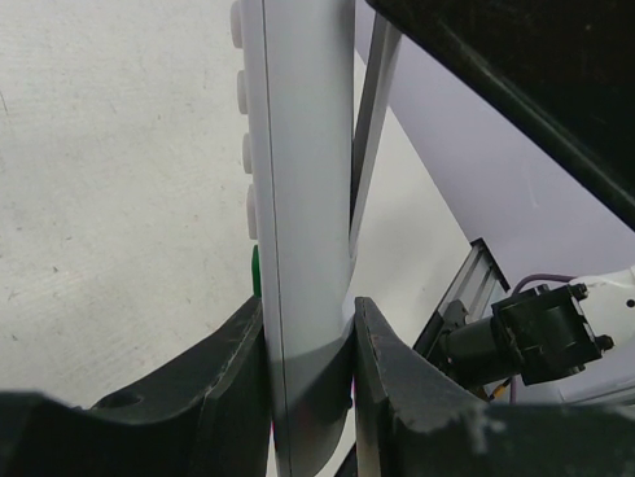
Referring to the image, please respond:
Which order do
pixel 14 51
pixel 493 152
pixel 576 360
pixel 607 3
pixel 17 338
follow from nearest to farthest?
pixel 607 3
pixel 17 338
pixel 14 51
pixel 576 360
pixel 493 152

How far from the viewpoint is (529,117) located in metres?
0.079

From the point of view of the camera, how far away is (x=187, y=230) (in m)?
0.329

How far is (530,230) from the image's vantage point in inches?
29.14

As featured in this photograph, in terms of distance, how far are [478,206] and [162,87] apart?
53.0cm

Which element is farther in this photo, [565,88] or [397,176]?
[397,176]

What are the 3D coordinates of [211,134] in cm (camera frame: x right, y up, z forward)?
(-8.0, 7.9, 39.2)

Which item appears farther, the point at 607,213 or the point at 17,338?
the point at 607,213

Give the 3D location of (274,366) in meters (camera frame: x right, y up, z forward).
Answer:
(-0.009, -0.028, 0.110)

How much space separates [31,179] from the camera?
262 millimetres

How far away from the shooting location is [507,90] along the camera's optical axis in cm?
7.7

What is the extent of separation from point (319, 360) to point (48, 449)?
0.253 ft

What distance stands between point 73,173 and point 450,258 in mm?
497

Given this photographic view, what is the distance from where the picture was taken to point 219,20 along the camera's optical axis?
0.478 metres

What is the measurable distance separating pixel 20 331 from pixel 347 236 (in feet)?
0.617

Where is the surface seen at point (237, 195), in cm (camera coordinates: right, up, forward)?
(-5.9, 3.2, 38.4)

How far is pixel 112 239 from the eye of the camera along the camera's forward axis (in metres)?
0.282

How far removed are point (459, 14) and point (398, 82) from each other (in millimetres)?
714

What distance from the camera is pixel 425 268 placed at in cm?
59.2

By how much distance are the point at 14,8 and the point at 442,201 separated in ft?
1.889

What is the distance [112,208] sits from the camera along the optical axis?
291 mm

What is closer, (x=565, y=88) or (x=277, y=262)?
(x=565, y=88)

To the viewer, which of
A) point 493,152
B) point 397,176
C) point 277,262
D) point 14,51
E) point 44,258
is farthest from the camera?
point 493,152
